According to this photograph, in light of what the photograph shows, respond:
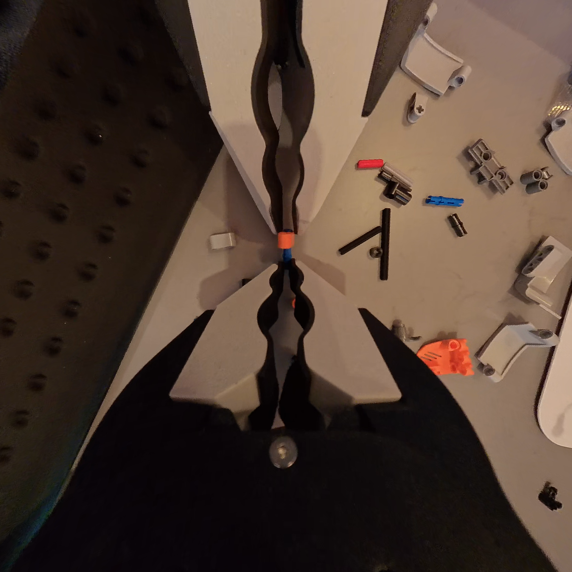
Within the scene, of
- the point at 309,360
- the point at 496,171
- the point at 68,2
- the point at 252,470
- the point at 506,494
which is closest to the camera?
the point at 252,470

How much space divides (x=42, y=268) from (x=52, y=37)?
0.369ft

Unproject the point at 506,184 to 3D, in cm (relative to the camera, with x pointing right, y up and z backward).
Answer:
(14.5, 6.7, -15.8)

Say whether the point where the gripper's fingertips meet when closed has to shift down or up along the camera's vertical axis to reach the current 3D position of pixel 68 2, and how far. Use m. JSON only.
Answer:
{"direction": "up", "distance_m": 0.123}

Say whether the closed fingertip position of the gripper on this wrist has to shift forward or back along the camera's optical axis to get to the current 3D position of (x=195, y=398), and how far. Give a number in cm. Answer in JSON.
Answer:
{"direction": "back", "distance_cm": 8.9}

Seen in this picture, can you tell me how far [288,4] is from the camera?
0.101 meters

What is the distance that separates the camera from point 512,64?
160 millimetres

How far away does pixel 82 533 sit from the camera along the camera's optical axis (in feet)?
0.128

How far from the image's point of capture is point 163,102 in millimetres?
124

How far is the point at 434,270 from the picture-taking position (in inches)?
6.54

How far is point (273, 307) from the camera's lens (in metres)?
0.104

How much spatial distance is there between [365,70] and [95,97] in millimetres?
130

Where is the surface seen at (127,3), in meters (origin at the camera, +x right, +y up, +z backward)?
(-0.078, 0.139, -0.119)

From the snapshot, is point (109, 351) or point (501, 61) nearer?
point (109, 351)

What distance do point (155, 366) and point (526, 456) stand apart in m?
0.269

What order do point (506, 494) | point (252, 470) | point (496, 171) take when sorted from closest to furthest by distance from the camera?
1. point (252, 470)
2. point (496, 171)
3. point (506, 494)

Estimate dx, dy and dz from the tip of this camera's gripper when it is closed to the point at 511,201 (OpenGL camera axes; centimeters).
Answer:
(15.7, 4.4, -1.5)

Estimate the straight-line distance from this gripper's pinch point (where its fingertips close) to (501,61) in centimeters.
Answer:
19.5

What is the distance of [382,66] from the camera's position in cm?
7.8

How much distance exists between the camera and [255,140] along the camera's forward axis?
102 millimetres

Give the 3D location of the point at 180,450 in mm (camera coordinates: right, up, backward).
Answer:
(-22, -34, -49)

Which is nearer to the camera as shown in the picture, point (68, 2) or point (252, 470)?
point (252, 470)

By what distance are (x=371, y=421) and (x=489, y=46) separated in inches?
9.54

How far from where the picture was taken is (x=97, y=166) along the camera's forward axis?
12.3cm

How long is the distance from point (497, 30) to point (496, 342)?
0.208m

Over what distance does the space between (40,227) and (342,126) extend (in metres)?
0.153

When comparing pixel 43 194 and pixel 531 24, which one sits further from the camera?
pixel 531 24
